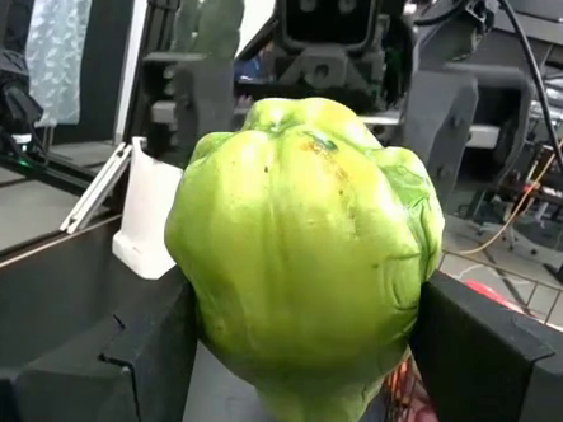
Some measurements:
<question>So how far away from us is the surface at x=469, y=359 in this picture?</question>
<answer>77 millimeters.</answer>
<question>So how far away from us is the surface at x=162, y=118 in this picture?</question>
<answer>212 millimeters.</answer>
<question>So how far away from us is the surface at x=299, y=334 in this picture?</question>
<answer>87 millimeters.</answer>
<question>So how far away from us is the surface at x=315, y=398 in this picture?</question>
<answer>102 millimeters.</answer>
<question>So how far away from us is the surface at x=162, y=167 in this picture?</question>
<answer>421 millimeters.</answer>
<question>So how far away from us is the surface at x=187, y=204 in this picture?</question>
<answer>89 millimeters.</answer>
